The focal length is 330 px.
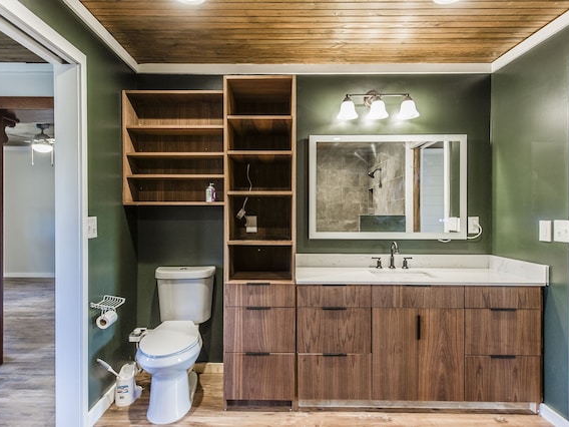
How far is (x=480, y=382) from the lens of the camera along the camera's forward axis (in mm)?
2084

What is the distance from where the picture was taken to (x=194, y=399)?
2.23 m

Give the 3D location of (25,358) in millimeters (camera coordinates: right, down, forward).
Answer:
(-2248, 1255, 2804)

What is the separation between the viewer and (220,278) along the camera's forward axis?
2607 millimetres

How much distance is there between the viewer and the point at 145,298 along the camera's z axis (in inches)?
102

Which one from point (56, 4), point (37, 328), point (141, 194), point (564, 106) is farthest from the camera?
point (37, 328)

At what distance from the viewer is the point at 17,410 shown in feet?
6.82

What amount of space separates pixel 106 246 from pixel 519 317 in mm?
2631

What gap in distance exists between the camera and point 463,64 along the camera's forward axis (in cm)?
258

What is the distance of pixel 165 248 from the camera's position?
260 cm

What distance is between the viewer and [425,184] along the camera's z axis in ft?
8.57

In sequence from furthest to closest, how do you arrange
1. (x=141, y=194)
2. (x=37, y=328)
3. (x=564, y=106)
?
(x=37, y=328) > (x=141, y=194) > (x=564, y=106)

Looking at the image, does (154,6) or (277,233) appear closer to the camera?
(154,6)

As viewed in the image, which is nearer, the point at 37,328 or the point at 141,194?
the point at 141,194

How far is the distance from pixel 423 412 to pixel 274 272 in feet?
4.30

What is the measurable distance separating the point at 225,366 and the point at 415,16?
239cm

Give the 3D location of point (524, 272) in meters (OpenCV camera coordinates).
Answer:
(1.57, 0.38, 2.22)

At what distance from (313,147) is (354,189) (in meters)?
0.46

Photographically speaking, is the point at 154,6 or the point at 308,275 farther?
the point at 308,275

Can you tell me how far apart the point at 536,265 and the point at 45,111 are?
3947 mm

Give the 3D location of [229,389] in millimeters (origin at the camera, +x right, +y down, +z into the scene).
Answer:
(-348, 1115, 2092)

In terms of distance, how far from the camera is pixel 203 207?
2.62m

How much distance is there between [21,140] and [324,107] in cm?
522
